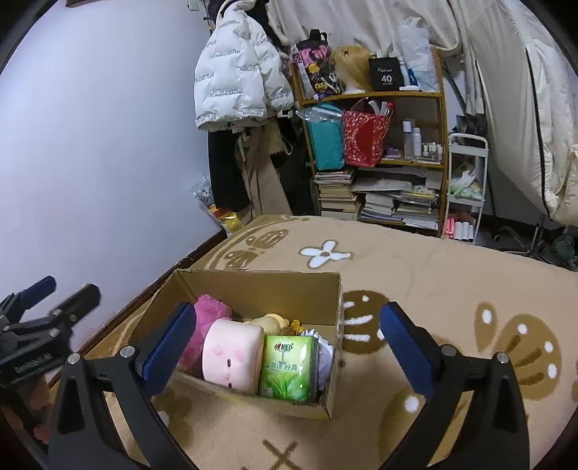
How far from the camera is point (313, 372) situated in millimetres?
187

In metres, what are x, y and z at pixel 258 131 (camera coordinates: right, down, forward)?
(-0.154, -0.559, 1.048)

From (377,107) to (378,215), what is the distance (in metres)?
0.55

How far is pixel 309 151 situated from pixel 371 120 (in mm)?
384

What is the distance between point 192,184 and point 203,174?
95mm

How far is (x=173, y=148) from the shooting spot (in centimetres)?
106.0

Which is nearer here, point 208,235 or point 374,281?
point 374,281

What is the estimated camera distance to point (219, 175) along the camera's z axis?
1.09 metres

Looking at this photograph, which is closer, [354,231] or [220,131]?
[354,231]

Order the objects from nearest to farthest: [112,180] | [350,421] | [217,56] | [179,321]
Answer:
[179,321] → [350,421] → [217,56] → [112,180]

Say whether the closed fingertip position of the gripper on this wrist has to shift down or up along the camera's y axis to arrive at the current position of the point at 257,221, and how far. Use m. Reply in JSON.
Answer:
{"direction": "up", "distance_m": 0.093}

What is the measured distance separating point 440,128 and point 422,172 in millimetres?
284

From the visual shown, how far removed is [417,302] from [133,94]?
143.0 centimetres

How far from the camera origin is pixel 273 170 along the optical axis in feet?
3.75

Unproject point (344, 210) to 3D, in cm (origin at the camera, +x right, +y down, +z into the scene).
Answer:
(30.2, -15.5, 117.2)

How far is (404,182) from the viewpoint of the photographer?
0.98 meters

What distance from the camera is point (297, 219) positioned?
623 mm

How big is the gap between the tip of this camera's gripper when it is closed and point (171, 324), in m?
0.07

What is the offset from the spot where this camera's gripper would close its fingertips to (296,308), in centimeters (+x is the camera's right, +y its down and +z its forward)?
(1.0, 5.5, 16.0)

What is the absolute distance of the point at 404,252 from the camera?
1.333 ft

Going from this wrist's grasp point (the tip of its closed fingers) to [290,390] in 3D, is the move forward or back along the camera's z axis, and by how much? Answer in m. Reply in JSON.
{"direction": "forward", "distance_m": 0.045}

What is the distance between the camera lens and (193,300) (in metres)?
0.34

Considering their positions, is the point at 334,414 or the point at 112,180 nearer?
the point at 334,414

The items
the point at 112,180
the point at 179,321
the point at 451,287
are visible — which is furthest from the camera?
the point at 112,180

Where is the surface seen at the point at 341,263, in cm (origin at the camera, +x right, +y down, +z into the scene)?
(10.0, 4.4, 41.4)

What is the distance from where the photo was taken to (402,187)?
98.1cm

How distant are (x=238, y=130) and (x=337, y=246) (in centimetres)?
82.5
